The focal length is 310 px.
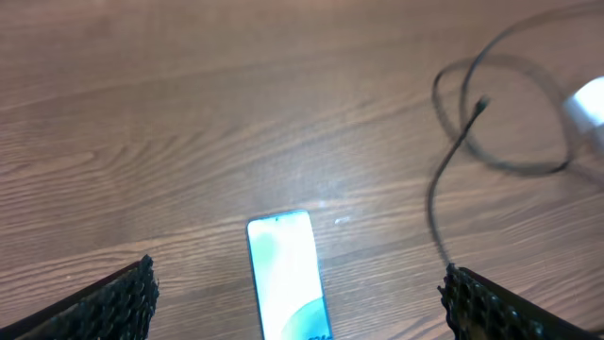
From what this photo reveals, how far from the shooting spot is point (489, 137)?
0.43 metres

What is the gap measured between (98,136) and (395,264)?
405mm

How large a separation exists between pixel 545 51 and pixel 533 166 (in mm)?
204

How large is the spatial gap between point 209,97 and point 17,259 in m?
0.29

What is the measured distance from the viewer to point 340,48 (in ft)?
1.48

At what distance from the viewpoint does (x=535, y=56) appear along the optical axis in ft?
1.56

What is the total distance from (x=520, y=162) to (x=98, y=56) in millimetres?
603

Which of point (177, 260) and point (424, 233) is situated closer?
point (177, 260)

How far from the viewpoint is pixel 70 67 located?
411mm

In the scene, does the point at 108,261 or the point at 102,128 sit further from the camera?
the point at 102,128

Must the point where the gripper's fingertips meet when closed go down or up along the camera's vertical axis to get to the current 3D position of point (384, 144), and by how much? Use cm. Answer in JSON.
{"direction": "up", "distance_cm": 6.8}

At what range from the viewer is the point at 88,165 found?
1.233ft

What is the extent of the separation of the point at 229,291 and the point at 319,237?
120mm

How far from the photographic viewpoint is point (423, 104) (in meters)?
0.43

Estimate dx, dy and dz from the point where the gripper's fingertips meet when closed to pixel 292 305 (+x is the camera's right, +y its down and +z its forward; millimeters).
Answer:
(-11, 117, 246)

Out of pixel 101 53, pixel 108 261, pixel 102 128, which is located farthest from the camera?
pixel 101 53

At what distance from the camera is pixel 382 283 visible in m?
0.36

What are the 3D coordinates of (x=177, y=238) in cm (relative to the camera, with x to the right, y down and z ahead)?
(-14.7, 8.0, 36.0)

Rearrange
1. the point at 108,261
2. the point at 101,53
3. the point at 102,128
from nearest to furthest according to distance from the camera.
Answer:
the point at 108,261 → the point at 102,128 → the point at 101,53

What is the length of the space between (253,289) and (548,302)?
1.182ft

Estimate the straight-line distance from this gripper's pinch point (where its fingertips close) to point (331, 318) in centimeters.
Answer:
28.9

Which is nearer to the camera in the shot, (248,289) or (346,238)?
(248,289)

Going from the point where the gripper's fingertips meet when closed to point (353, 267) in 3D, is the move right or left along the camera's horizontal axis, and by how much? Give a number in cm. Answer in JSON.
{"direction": "right", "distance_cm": 6.1}

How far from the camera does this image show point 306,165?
0.40 metres

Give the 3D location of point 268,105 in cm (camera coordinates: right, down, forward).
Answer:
(-4.7, -8.9, 41.7)

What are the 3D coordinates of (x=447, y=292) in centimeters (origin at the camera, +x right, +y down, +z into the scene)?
(4.5, 3.8, 9.4)

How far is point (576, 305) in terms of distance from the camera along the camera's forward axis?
1.226ft
